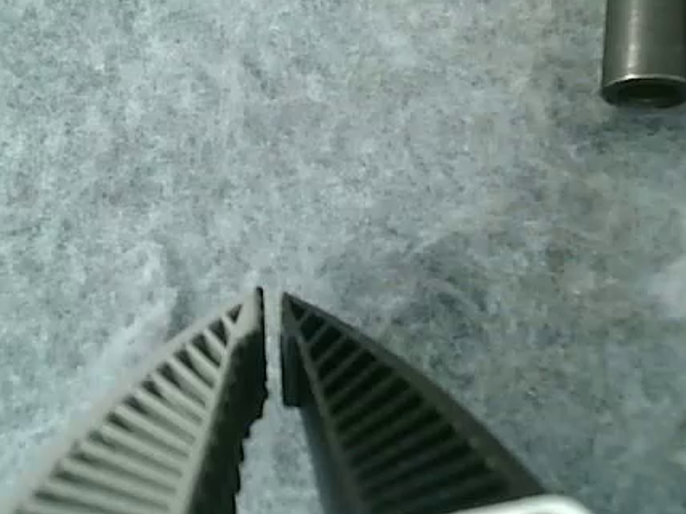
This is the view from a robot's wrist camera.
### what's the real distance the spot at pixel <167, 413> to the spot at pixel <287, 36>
I get 9.3cm.

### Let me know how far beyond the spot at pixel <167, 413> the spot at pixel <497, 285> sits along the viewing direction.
Something like 4.7cm.

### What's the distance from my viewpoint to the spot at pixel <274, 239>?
15.1cm.

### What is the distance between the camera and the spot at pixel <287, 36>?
Roughly 15.8cm from the viewpoint.

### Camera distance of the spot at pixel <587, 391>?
It's roughly 14.0cm from the lens.

